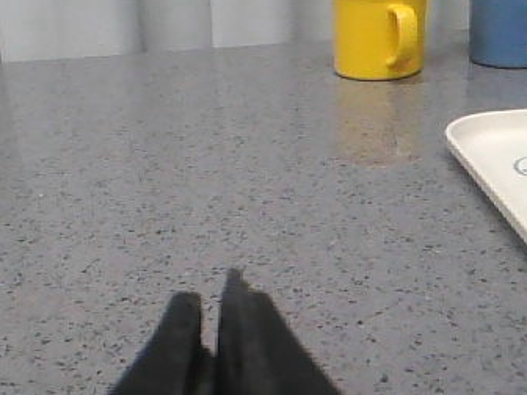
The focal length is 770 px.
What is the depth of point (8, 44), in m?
0.708
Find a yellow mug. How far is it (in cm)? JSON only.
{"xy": [377, 3], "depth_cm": 54.0}
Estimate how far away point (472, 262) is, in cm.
31.3
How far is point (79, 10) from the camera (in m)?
0.697
